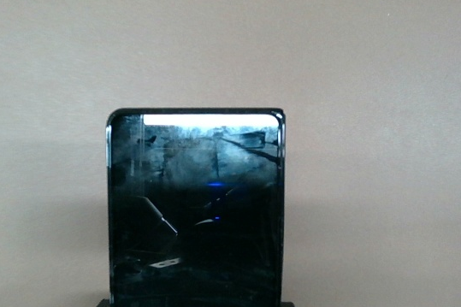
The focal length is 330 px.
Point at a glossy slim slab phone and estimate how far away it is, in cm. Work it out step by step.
Location: (197, 174)
Edges: (109, 249), (281, 249)
Apparent size = 281 − 109 = 172 px
Actual size ≈ 6.8 cm
Distance from the camera = focal length × actual size / apparent size = 330 × 6.8 / 172 = 13.0 cm
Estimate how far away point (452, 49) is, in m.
0.239
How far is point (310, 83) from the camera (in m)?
0.220
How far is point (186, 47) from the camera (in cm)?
20.4
